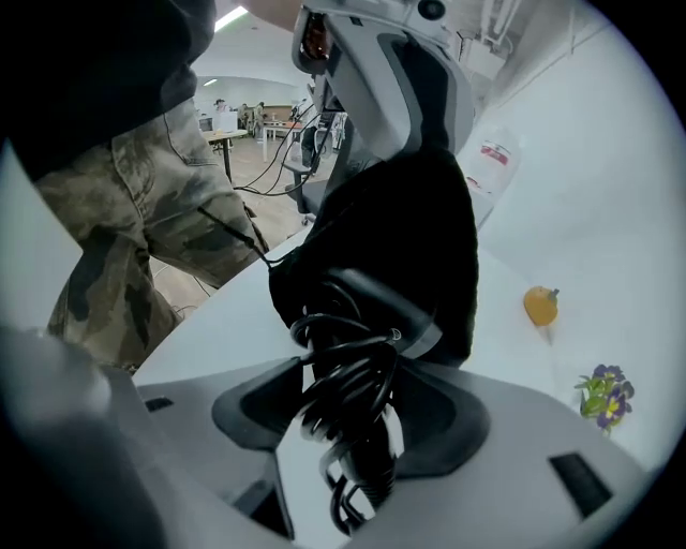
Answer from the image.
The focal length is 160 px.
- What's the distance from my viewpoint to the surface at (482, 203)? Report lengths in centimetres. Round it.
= 83
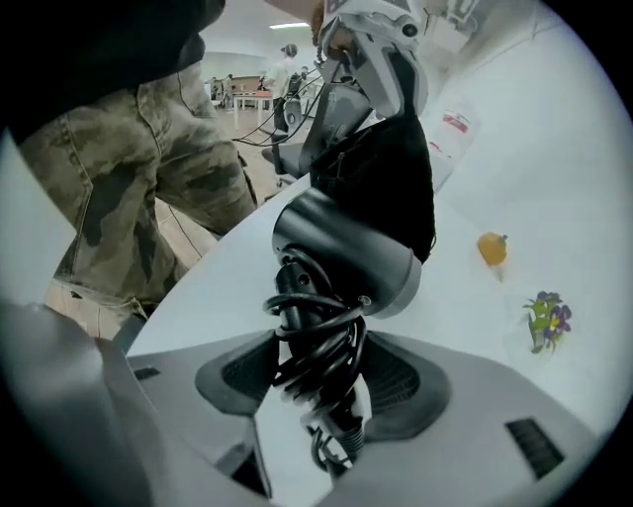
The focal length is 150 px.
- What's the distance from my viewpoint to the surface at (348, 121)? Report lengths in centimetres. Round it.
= 76
